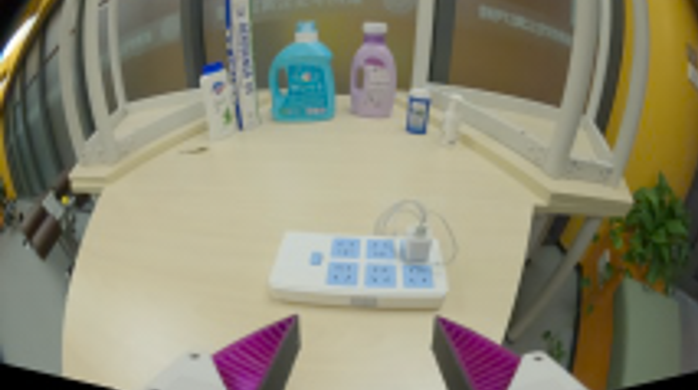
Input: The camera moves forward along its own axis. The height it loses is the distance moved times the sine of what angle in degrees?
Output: 35
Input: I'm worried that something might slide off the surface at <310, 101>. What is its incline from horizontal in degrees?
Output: 86
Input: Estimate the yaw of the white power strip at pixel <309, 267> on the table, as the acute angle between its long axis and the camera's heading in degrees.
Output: 86
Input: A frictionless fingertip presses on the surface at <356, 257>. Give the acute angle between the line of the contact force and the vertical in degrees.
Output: 2
